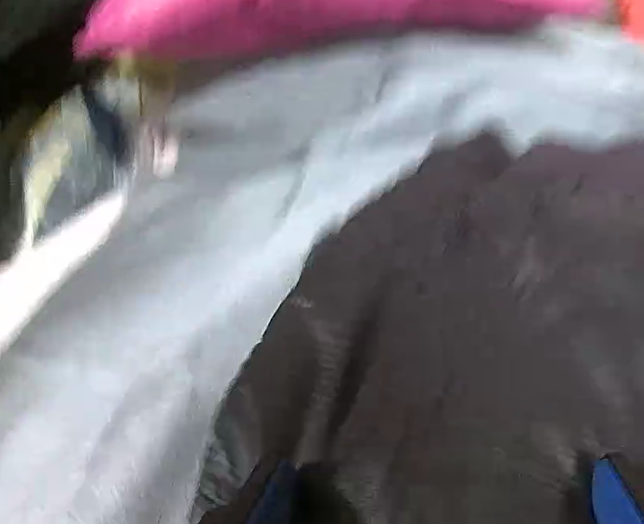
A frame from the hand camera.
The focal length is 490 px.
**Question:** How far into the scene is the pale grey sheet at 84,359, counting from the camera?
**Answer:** 24.0 cm

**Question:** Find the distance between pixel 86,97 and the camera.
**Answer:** 41.3 cm

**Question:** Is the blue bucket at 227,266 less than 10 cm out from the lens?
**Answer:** not found

